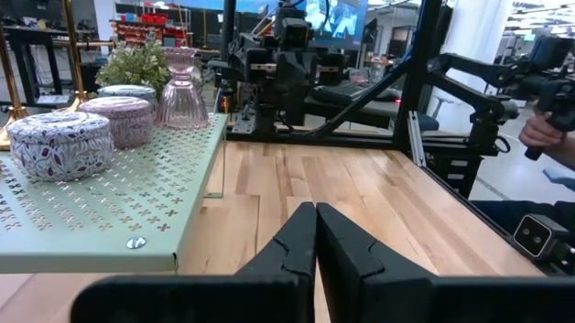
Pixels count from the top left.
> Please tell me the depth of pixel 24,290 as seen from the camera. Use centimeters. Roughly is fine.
27
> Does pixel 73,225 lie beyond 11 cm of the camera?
Yes.
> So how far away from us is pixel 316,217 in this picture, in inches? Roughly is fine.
4
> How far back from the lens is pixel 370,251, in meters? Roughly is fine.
0.07
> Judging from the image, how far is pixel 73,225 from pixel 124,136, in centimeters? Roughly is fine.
13
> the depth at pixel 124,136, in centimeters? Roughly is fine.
27
